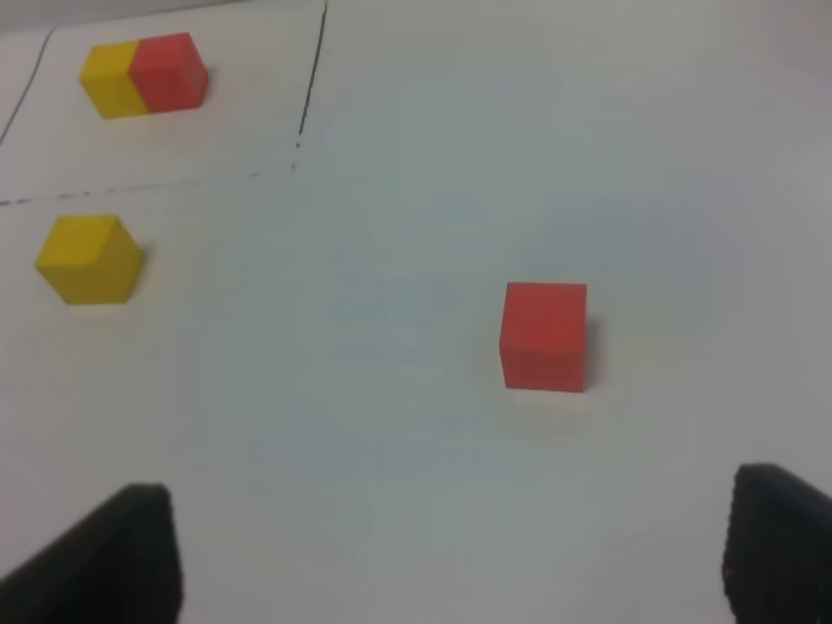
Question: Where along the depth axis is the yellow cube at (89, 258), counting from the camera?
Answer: 18.4 inches.

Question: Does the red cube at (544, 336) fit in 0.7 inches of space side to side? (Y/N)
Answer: N.

